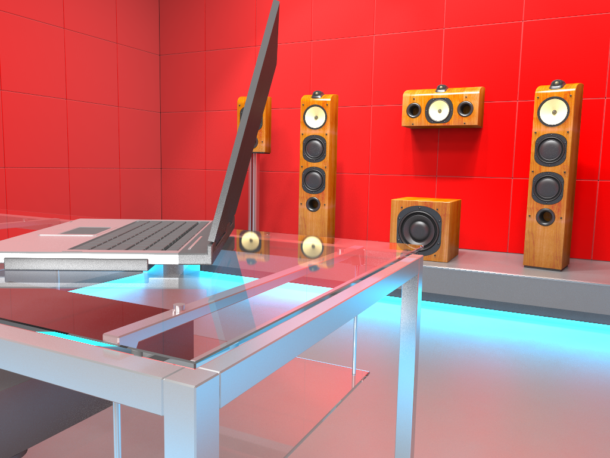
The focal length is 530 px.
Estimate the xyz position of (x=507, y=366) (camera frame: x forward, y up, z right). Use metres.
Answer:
(2.18, -0.57, 0.84)

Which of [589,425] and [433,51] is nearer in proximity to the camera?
[589,425]

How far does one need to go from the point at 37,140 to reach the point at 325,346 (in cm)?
262

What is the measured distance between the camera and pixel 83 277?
1.74 ft

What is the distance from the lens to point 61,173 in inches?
153

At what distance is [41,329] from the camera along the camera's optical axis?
369mm

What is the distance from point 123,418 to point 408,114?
124 inches

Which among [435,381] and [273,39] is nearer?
[273,39]

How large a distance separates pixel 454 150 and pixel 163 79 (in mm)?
2642

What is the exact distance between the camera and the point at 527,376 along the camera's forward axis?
208cm

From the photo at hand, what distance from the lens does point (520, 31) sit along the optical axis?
3388 mm

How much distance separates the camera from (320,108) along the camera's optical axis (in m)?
3.47

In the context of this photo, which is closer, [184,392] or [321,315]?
[184,392]

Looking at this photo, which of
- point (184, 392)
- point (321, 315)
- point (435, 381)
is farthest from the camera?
point (435, 381)

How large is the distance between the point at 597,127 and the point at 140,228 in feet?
10.7

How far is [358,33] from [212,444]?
153 inches

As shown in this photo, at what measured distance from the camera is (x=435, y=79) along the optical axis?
12.0 feet

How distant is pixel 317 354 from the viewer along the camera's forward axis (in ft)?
7.46

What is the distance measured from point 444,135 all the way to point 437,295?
1.16 metres

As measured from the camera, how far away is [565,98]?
284 cm

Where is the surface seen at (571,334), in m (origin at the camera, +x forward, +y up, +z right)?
(2.62, -0.52, 1.32)

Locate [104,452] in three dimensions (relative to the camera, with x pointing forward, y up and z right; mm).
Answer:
(597, -252, -227)

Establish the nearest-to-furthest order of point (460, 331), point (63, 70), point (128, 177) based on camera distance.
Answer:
point (460, 331), point (63, 70), point (128, 177)
